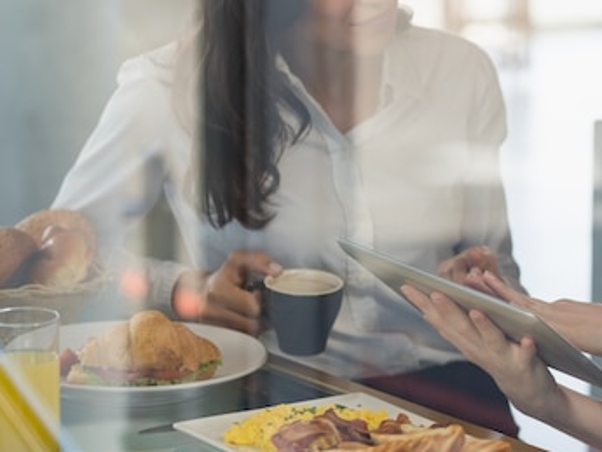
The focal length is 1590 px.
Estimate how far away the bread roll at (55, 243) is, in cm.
171.9
